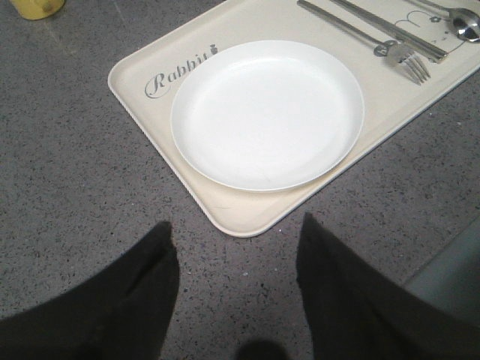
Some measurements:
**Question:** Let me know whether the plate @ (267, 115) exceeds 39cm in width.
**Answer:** No.

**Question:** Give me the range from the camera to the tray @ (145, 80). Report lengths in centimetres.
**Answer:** 41.6cm.

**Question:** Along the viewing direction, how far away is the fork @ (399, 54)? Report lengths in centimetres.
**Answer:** 37.6cm.

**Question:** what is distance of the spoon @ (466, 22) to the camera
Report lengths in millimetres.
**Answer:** 386mm.

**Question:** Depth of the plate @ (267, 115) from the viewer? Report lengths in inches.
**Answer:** 14.3in.

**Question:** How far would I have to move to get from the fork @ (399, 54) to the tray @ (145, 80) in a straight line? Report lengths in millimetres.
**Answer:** 271mm.

